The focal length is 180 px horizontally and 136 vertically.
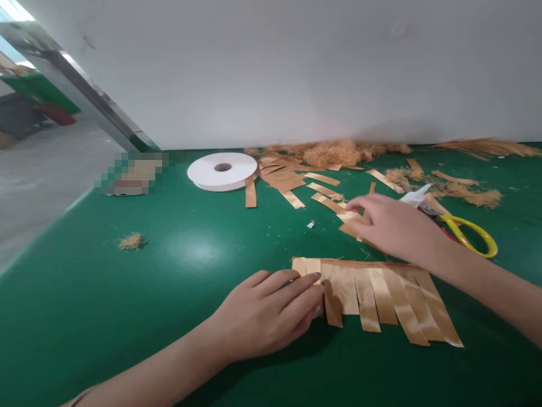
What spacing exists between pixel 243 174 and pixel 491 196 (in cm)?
47.9

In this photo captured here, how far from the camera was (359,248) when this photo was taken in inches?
10.49

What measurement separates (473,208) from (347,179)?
0.233 meters

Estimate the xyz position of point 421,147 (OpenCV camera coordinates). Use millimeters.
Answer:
(393, -194, 443)

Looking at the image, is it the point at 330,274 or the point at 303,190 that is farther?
the point at 303,190

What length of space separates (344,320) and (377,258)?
112 mm

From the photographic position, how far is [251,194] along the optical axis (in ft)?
1.234

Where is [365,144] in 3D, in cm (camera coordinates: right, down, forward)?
(23.7, -19.6, 43.9)

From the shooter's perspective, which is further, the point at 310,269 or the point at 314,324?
the point at 310,269

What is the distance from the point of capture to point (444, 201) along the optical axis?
1.025 feet

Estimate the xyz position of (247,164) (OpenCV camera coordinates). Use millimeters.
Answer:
(-49, -116, 419)

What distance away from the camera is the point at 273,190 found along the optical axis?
0.378 meters

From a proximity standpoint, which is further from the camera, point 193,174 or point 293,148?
point 293,148

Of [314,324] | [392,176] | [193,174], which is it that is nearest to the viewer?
[314,324]

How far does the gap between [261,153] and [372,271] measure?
16.14 inches

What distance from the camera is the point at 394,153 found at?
440mm

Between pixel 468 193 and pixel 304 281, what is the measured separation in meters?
0.381

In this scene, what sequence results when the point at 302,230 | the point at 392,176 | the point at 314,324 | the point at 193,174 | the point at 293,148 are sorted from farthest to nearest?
1. the point at 293,148
2. the point at 193,174
3. the point at 392,176
4. the point at 302,230
5. the point at 314,324

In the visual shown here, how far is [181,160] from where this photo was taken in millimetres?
444

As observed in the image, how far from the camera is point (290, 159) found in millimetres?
447

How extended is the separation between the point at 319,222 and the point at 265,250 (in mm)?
108

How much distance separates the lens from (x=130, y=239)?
0.313 m

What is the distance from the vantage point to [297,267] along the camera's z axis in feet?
0.842
